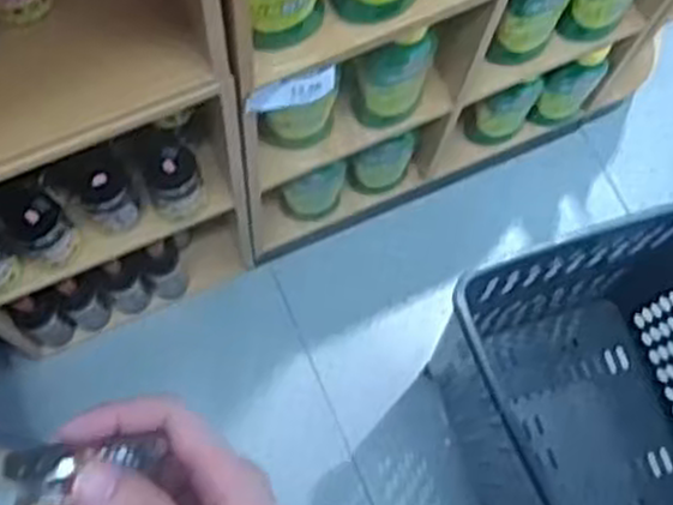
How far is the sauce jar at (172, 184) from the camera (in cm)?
114.3
